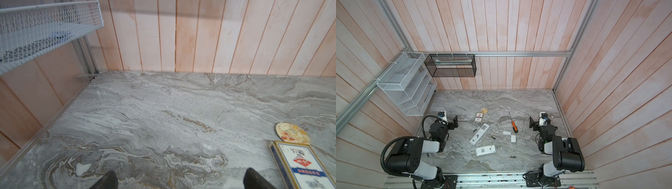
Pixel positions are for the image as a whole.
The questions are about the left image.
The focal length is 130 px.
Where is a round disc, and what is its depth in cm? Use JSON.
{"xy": [292, 132], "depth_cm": 25.7}
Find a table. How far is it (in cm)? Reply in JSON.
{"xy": [159, 113], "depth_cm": 29.1}
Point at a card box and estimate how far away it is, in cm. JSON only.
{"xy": [305, 175], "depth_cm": 18.4}
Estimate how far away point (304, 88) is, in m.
0.394
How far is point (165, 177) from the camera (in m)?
0.193
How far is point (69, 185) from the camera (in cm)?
18.0
